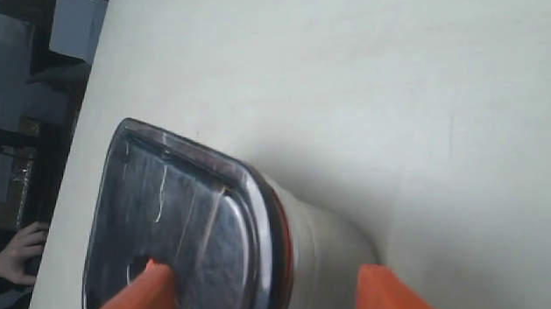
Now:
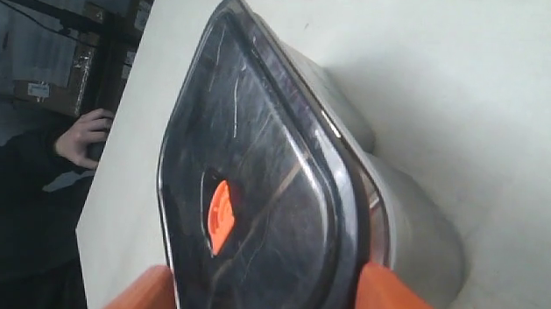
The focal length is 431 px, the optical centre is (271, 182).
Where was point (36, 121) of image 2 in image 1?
out of view
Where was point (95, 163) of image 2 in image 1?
[35, 278]
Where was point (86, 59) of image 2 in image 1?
[24, 171]
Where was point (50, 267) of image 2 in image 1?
out of view
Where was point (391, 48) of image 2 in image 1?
[260, 149]
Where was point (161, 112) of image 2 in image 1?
[91, 220]
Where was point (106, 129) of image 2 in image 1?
[43, 243]
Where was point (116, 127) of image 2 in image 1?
[51, 239]
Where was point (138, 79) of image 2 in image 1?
[70, 189]
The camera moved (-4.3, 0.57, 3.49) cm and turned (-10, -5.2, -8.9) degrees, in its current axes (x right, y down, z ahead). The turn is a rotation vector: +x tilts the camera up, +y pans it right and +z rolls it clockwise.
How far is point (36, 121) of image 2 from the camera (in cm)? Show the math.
Match in image 1: out of view, so can't triangulate
Depth: about 190.9 cm
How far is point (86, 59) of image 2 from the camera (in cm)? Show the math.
Match in image 1: (24, 171)
Lens distortion: small
Without the rotation = (24, 171) rotated by (10, 5.2, 8.9) degrees = (78, 62)
Disparity in x = 78 - 86 = -8 px, too small to triangulate
Depth: about 178.0 cm
